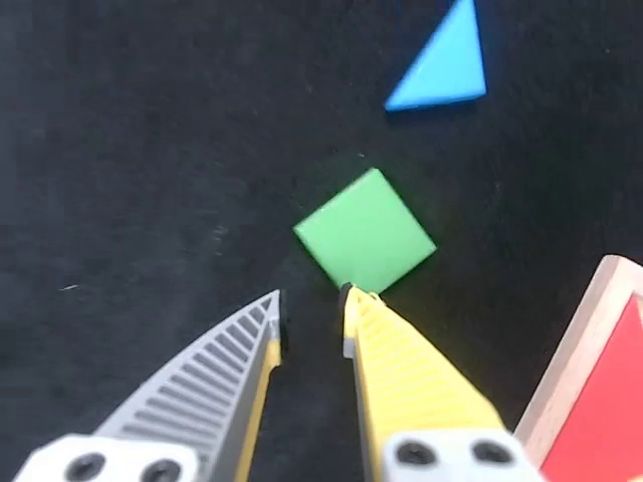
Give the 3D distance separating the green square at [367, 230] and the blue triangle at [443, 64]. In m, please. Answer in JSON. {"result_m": 0.062}
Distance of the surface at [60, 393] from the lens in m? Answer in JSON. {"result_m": 0.156}
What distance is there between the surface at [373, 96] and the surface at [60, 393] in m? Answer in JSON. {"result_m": 0.148}
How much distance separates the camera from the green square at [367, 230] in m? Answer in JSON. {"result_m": 0.153}
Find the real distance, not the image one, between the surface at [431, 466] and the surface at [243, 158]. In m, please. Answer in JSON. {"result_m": 0.114}
